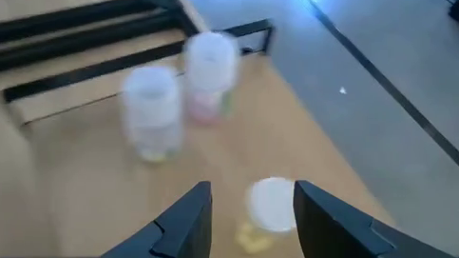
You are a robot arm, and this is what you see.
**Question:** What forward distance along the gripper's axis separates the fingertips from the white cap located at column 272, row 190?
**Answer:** Something like 3.1 cm.

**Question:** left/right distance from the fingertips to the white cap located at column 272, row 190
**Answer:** 1.0 cm to the right, approximately.

